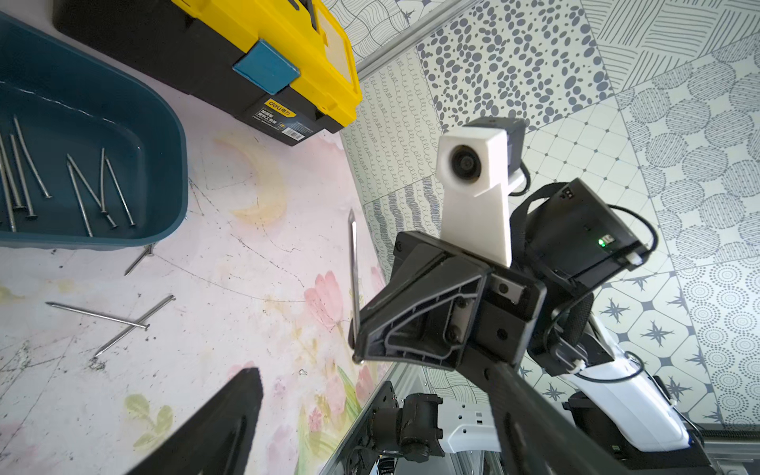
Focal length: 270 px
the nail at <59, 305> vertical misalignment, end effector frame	down by 0.068 m
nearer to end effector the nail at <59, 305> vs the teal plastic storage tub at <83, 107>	the nail
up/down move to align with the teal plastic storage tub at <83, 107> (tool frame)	up by 0.071 m
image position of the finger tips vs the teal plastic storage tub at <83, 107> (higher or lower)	lower
